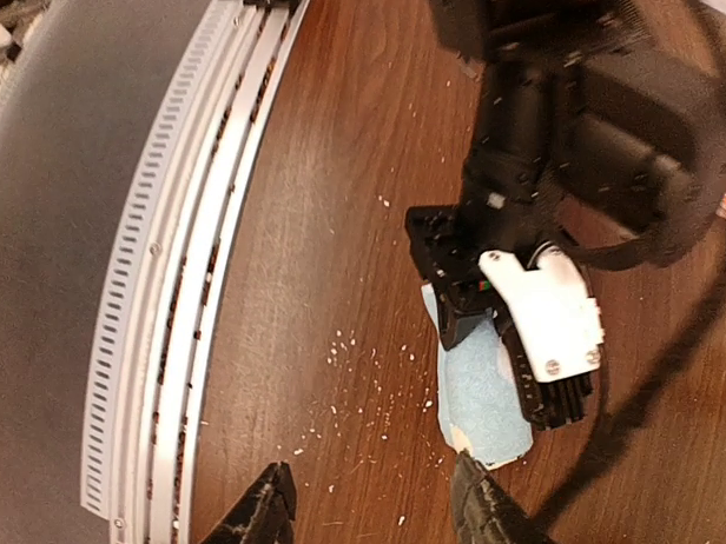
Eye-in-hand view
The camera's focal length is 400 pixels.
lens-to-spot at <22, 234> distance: 350 mm
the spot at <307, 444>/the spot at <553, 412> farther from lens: The spot at <307, 444>
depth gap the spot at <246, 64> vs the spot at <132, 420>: 66 mm
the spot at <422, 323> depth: 316 mm
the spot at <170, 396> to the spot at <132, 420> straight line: 50 mm
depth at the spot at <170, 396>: 313 mm
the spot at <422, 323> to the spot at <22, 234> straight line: 457 mm
